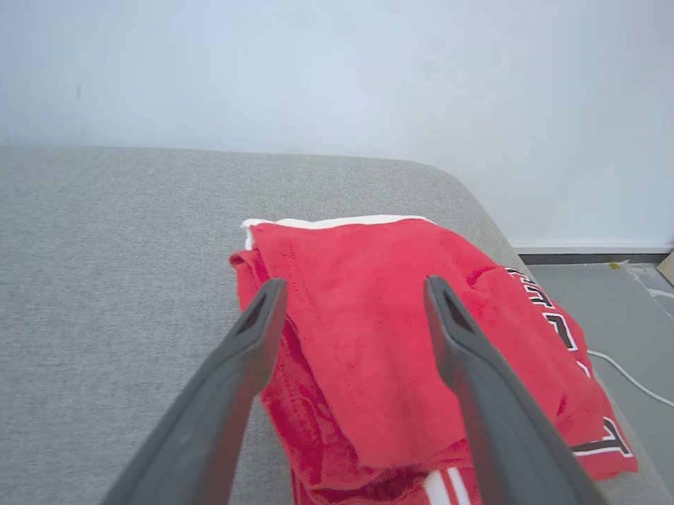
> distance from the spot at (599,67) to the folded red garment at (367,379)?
approx. 0.657 meters
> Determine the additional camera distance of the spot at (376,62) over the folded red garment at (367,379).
approx. 0.354 meters
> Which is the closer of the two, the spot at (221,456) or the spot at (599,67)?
the spot at (221,456)
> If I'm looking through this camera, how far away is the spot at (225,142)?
approx. 0.540 meters
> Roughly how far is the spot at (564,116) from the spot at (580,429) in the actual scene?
approx. 0.582 meters
